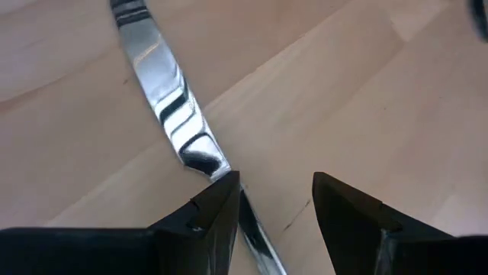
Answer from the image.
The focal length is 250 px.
depth to the knife @ (169, 107) - 0.118 meters
the knife @ (169, 107) horizontal side vs hand - left
wrist image vertical delta from the tool axis to the knife @ (169, 107) - up: 0.030 meters
